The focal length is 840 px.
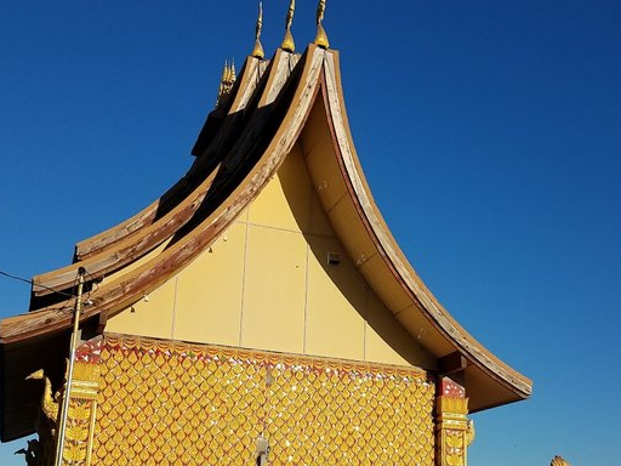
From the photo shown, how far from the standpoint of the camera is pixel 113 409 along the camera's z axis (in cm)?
869

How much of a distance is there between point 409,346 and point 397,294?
0.75 metres

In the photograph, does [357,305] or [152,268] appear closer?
[152,268]

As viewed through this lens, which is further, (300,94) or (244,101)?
(244,101)

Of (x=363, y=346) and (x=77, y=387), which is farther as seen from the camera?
(x=363, y=346)

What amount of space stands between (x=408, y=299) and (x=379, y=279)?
0.51 m

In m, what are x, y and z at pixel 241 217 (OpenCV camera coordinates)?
(-0.83, -0.18, 10.21)

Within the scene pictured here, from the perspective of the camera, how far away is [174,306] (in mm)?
9455

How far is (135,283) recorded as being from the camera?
8.70m

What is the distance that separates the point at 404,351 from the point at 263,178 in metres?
2.78

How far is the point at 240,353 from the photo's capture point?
949 centimetres

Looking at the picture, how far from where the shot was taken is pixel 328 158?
33.5ft

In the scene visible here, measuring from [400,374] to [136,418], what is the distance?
3261mm

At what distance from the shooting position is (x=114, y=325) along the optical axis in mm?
9130

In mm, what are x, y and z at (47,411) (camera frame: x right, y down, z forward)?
(-2620, 1786, 8461)

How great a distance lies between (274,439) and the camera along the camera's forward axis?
9299 millimetres

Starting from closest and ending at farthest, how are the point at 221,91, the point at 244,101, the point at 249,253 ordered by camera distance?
the point at 249,253 < the point at 244,101 < the point at 221,91

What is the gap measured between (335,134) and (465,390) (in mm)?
3597

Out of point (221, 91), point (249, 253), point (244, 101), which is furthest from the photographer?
point (221, 91)

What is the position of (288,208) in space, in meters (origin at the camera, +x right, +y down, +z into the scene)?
(-0.28, -0.31, 10.51)

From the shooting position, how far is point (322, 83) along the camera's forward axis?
32.8ft

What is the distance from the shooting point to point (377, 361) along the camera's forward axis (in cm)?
1023

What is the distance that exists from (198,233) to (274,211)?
1.54 metres
